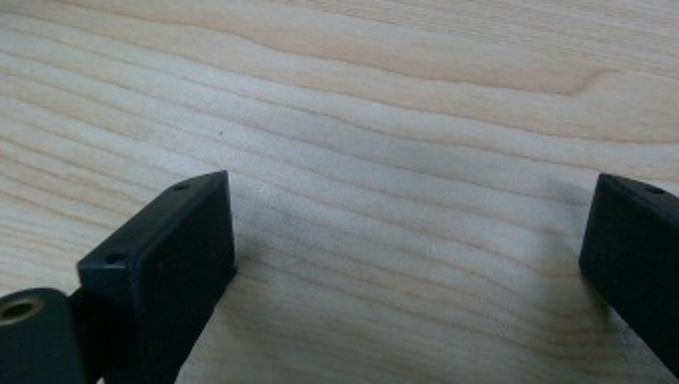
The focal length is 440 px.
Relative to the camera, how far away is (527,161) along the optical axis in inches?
4.34

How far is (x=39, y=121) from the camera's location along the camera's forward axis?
0.125m

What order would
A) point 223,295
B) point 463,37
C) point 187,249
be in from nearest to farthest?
point 187,249 < point 223,295 < point 463,37

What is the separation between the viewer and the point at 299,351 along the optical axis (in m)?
0.094

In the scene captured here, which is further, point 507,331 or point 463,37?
point 463,37

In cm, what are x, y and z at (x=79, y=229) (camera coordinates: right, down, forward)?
(-6.3, 0.9, 10.9)

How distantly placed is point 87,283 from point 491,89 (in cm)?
10.7

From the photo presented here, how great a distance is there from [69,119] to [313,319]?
8.9 cm

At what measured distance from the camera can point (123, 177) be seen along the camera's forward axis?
0.115m

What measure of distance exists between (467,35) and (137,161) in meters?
0.102

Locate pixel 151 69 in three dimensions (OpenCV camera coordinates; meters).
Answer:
(-0.056, -0.037, 0.131)

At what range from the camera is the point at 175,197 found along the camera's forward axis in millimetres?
79

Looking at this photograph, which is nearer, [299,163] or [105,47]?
[299,163]

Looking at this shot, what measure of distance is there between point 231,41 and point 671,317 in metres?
0.128

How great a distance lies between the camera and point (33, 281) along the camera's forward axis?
104mm

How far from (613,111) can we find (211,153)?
11.0 centimetres

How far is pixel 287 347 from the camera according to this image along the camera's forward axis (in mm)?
94

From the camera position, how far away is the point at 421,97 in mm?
121

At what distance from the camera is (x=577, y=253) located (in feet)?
0.325

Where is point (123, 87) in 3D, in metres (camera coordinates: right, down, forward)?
(-0.062, -0.031, 0.128)

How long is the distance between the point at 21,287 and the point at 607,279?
125 mm

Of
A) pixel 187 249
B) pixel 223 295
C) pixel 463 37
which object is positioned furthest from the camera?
pixel 463 37

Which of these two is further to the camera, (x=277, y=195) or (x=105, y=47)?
(x=105, y=47)
